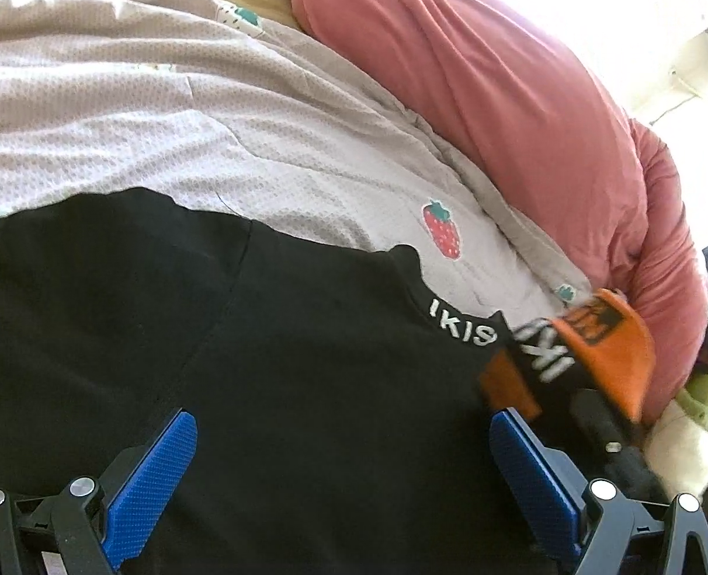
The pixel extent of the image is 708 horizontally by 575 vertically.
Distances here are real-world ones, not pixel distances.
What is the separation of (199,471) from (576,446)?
7.10 inches

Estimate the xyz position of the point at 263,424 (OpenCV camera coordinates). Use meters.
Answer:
(-0.039, 0.059, 0.145)

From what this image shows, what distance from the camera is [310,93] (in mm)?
294

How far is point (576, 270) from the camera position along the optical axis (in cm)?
46.8

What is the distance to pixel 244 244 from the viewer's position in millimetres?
183

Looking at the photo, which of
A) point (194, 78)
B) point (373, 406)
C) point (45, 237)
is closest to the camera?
point (45, 237)

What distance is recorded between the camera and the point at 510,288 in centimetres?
40.6

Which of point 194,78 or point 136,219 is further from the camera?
point 194,78

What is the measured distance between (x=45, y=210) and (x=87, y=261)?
39 mm

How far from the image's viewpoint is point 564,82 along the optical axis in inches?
13.78

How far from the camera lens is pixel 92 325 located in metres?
0.11

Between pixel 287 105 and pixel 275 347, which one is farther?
pixel 287 105

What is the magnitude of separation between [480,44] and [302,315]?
0.39 m

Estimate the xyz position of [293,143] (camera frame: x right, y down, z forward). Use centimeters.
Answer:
(-4.6, -11.4, 26.6)

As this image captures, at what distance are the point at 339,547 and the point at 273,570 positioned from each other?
37 millimetres

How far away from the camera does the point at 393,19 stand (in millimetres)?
350

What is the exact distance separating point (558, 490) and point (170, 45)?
0.34m

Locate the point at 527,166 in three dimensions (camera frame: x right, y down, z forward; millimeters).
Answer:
(225, -160, 411)

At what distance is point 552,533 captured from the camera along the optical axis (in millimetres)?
62

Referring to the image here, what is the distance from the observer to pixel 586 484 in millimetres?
65

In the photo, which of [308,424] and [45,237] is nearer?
[45,237]

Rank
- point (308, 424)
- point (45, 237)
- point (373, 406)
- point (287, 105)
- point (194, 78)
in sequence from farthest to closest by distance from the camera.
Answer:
point (287, 105) > point (194, 78) > point (373, 406) > point (308, 424) > point (45, 237)

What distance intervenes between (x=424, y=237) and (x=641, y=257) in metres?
0.51
